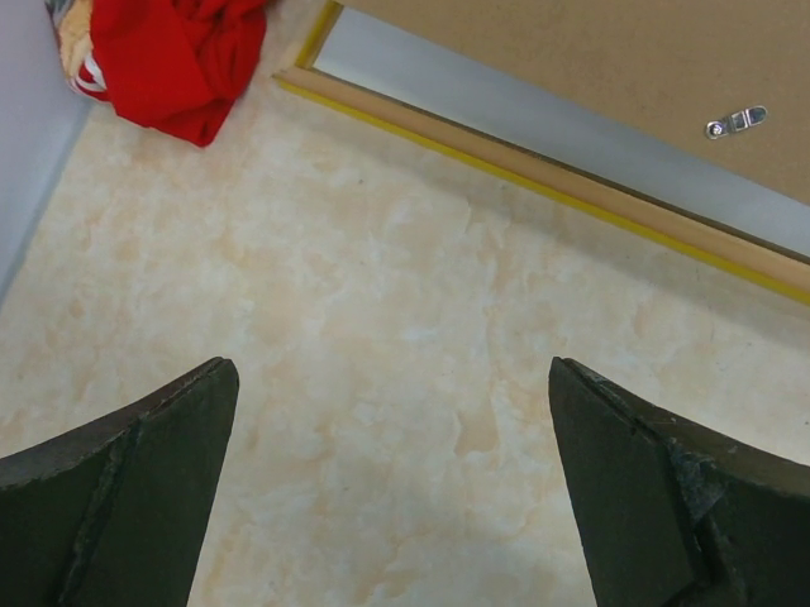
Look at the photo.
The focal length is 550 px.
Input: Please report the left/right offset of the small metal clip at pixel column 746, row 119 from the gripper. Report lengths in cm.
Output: It's 15.5 centimeters right.
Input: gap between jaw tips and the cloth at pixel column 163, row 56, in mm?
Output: About 386 millimeters from the cloth at pixel column 163, row 56.
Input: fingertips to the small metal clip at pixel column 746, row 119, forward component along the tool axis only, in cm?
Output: 13.3 centimeters in the pointing direction.
